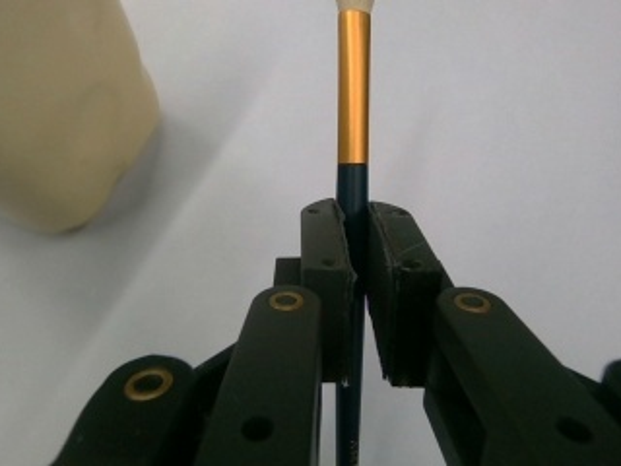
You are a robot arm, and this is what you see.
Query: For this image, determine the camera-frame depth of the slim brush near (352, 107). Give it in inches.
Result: 3.5 in
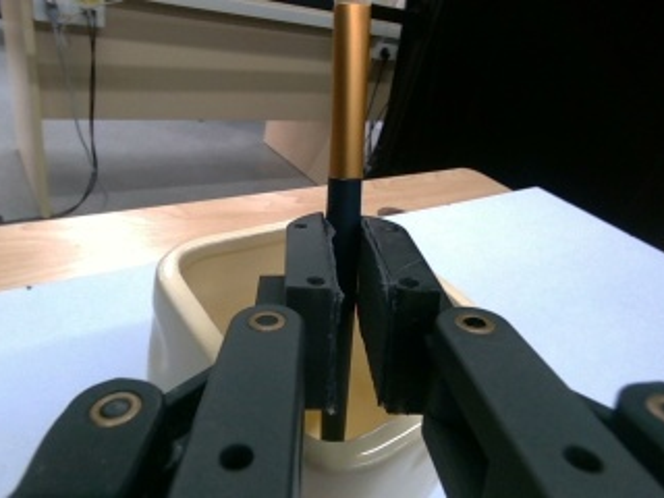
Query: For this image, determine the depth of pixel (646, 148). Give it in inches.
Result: 42.3 in
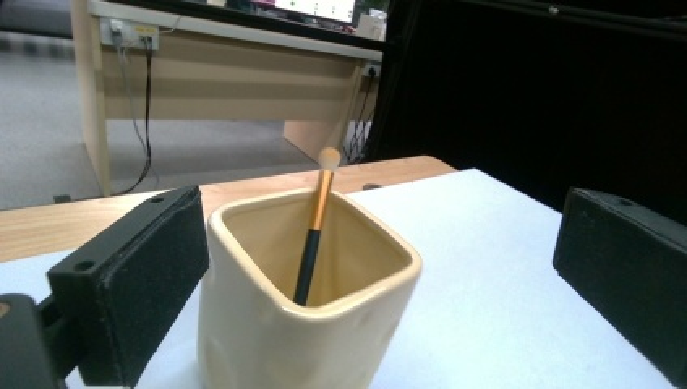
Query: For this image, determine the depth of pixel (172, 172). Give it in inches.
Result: 67.8 in
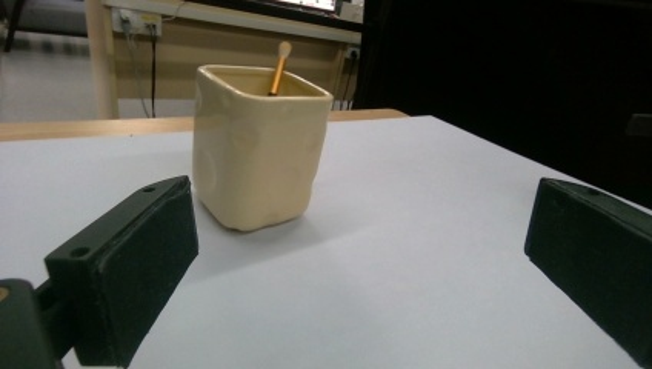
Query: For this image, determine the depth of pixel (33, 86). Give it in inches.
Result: 85.6 in
